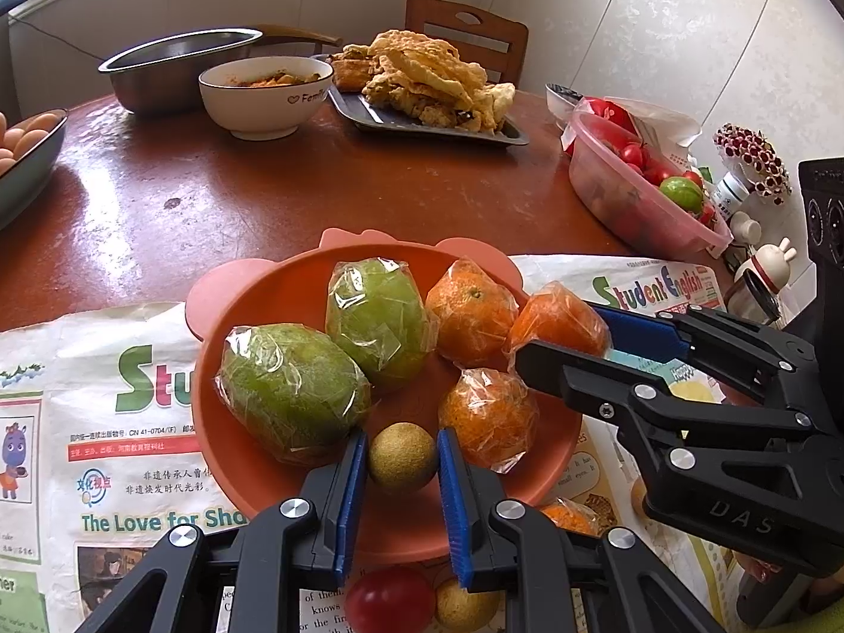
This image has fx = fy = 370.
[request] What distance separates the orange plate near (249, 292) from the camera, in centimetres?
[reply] approximately 13.6 centimetres
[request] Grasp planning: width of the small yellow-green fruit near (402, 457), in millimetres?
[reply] approximately 22 millimetres
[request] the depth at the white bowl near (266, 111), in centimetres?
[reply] approximately 21.4 centimetres
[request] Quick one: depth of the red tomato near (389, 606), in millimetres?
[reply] approximately 92 millimetres
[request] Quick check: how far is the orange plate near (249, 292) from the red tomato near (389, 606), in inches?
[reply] approximately 4.8 inches
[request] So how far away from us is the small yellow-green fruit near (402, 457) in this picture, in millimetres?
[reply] approximately 107 millimetres
